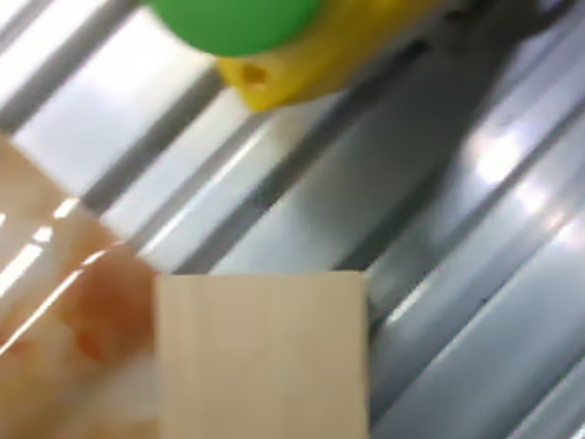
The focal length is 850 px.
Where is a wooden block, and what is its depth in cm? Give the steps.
Pixel: (260, 332)
Edges: (161, 381), (366, 378)
Span in pixels = sqrt((366 - 161)^2 + (381 - 378)^2) = 205 px
Actual span: about 5.8 cm
Depth = focal length * actual span / span in pixels = 850 * 5.8 / 205 = 24.0 cm
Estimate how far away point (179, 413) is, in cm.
23.8
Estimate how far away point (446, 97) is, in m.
0.303
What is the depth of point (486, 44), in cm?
30.4
